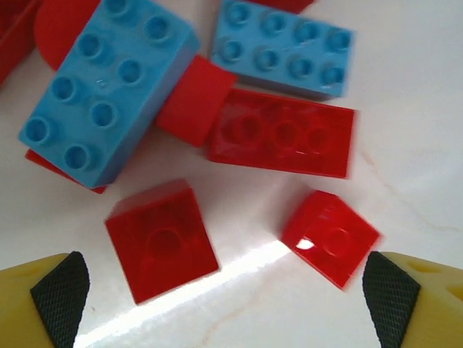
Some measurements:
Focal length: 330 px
L/R offset to the square red brick - Left: 22 mm
camera depth of the square red brick - 115 mm
